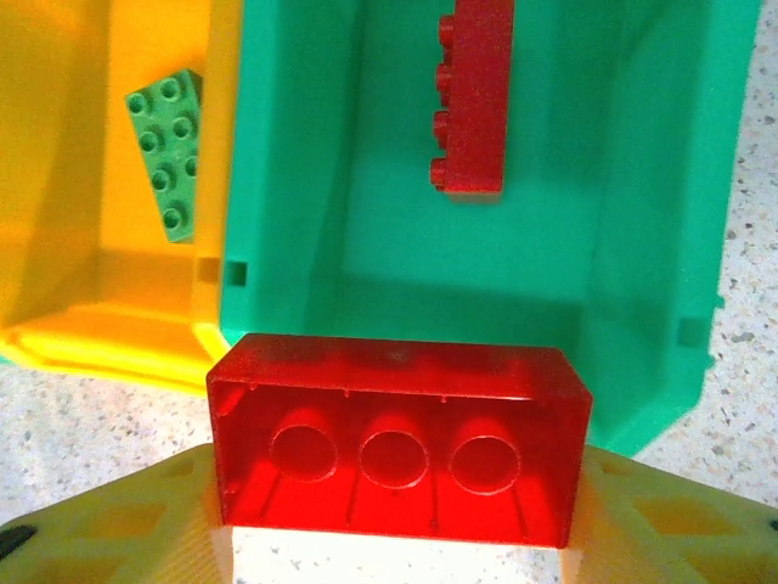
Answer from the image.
[request] Do you think the yellow bin or the red brick is closer to the camera?
[reply] red brick
[request] will need to grip the red brick, how wide is it
(Unit: millimeters) Leave out the unit.
[reply] 33
[request] Length of the red brick (longest side) in millimeters? Leave out the unit.
[reply] 59
